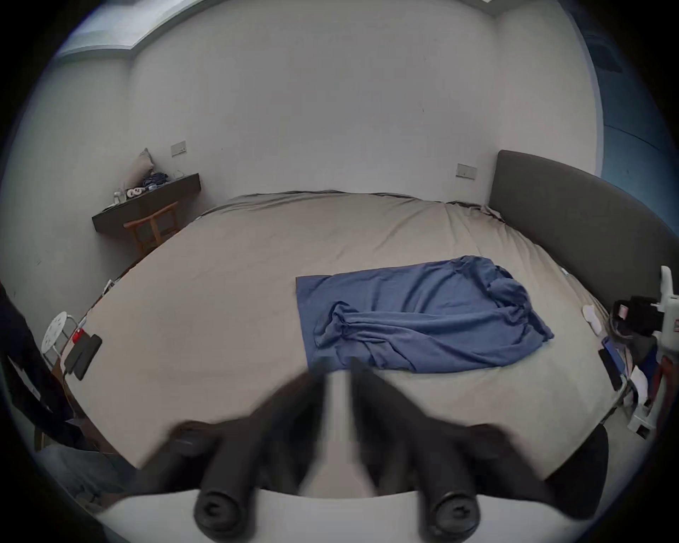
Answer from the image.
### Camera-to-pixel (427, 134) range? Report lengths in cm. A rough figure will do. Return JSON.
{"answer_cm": 105}

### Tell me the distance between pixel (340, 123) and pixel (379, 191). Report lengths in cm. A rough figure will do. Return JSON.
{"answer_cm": 54}

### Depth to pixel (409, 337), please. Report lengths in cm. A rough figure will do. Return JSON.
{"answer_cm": 31}

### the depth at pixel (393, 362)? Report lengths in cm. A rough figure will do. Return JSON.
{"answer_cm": 30}

